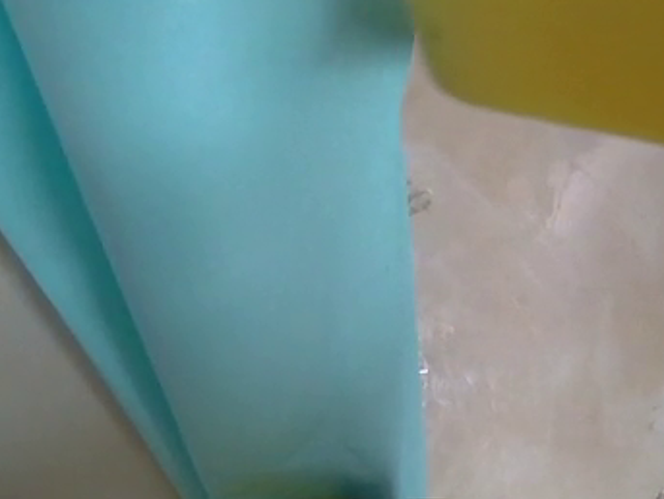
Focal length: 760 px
Q1. How far does pixel 465,24 lie from the point of view of this shot?
Options: 5.8 cm | 10.0 cm
A1. 5.8 cm

Q2. How far does pixel 237,403 lie from the point of view of this shot?
Options: 39.7 cm | 8.7 cm | 18.6 cm
A2. 8.7 cm

Q3. How far does pixel 64,66 lie from the point of view of this shot?
Options: 7.7 cm | 2.4 cm | 4.3 cm | 13.7 cm
A3. 7.7 cm

Q4. How far does pixel 6,488 lie from the point of view of this shot?
Options: 4.6 cm | 7.8 cm
A4. 7.8 cm

Q5. How far does pixel 550,159 lie from the point of view of this shot?
Options: 5.3 cm | 11.0 cm
A5. 11.0 cm

Q6. How far does pixel 192,378 lie from the point of view of this shot?
Options: 4.3 cm | 8.5 cm
A6. 8.5 cm

Q7. Distance of pixel 41,118 from the lens?
Options: 3.6 cm | 7.7 cm
A7. 7.7 cm

